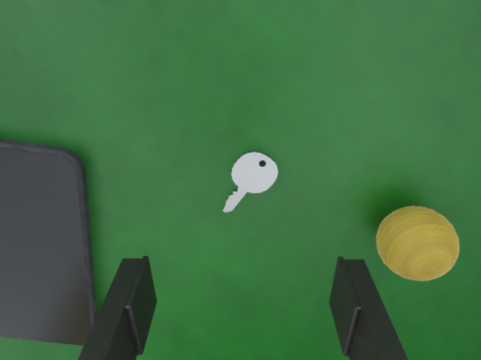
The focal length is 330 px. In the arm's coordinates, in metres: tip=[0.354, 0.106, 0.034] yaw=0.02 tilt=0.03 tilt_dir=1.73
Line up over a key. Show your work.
Key: at (251, 175)
Spot straight below the gripper: (243, 185)
Offset right in the picture ≈ 0.004 m
Offset up in the picture ≈ 0.006 m
Picture right, in the arm's axes = (cos(yaw), sin(yaw)) = (cos(0.02), sin(0.02)) = (1.000, 0.020)
Picture up, in the arm's axes = (-sin(yaw), cos(yaw)) = (-0.020, 1.000)
Move = offset right · picture right + offset up · picture up = 0.004 · (1.000, 0.020) + 0.006 · (-0.020, 1.000) = (0.004, 0.006) m
New position = tip + move = (0.354, 0.106) + (0.004, 0.006) = (0.358, 0.112) m
Distance to move = √(0.004² + 0.006²) = 0.007 m
Lined up to begin with (within 0.02 m)? 0.007 < 0.02, so yes
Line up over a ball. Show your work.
Ball: at (417, 243)
Spot straight below the gripper: (243, 185)
Offset right in the picture ≈ 0.086 m
Offset up in the picture ≈ -0.015 m
Picture right, in the arm's axes = (cos(yaw), sin(yaw)) = (cos(0.02), sin(0.02)) = (1.000, 0.020)
Picture up, in the arm's axes = (-sin(yaw), cos(yaw)) = (-0.020, 1.000)
Move = offset right · picture right + offset up · picture up = 0.086 · (1.000, 0.020) + (-0.015) · (-0.020, 1.000) = (0.086, -0.013) m
New position = tip + move = (0.354, 0.106) + (0.086, -0.013) = (0.440, 0.093) m
Distance to move = √(0.086² + (-0.013)²) = 0.087 m
Lined up to begin with (within 0.02 m)? 0.087 ≥ 0.02, so no
